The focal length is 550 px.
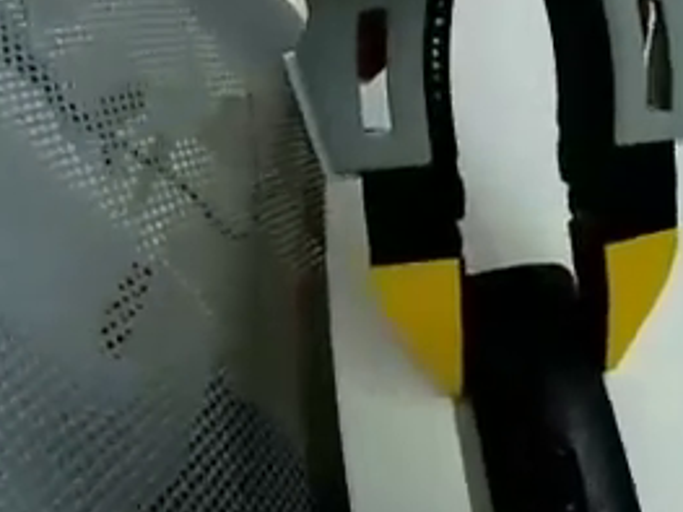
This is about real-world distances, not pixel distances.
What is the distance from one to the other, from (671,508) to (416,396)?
0.270ft

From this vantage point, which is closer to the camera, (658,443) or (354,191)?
(658,443)

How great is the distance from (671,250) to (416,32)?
3.30 inches

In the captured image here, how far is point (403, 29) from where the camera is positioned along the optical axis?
10.9 cm

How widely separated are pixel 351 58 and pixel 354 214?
0.092m

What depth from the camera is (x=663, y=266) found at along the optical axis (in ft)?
0.406

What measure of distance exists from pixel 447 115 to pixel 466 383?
7.5 centimetres

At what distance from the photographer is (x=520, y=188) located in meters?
0.196

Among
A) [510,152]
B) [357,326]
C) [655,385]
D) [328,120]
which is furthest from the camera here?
[510,152]

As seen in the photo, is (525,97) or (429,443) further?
(525,97)

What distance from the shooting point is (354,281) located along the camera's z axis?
0.607 ft

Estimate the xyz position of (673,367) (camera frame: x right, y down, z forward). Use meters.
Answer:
(0.101, 0.035, 0.145)

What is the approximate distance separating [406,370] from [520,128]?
0.372 feet

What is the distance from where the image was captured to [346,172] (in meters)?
0.125

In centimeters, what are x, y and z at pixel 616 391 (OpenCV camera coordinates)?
(8.1, 4.1, 14.6)

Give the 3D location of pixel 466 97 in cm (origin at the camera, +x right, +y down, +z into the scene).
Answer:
(5.2, -7.0, 22.9)

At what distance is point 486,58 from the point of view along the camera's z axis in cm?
24.4

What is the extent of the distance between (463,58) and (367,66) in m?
0.150

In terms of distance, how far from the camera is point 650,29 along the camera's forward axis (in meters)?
0.103

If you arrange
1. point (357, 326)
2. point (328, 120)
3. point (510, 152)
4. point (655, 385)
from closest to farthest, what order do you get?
point (328, 120), point (655, 385), point (357, 326), point (510, 152)

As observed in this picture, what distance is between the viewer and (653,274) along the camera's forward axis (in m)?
0.125

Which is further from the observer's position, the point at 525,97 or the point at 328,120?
the point at 525,97

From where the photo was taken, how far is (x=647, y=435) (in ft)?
0.445
